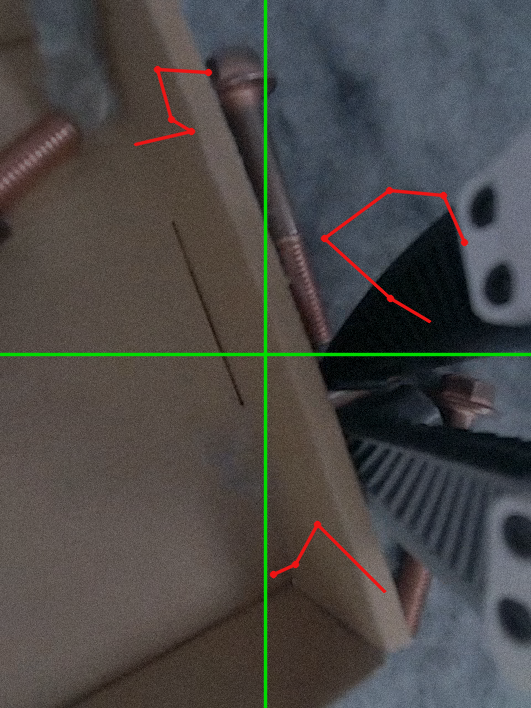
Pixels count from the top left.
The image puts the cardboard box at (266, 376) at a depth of 4.3 in.
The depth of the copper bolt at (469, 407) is 5.6 in.
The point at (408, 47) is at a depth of 5.6 in.
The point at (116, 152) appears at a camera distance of 4.6 in.
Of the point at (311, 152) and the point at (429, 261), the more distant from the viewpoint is the point at (311, 152).
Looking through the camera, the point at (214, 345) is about 4.9 in away.
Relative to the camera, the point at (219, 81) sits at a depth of 4.7 in.
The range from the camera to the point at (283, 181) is 4.9 in.
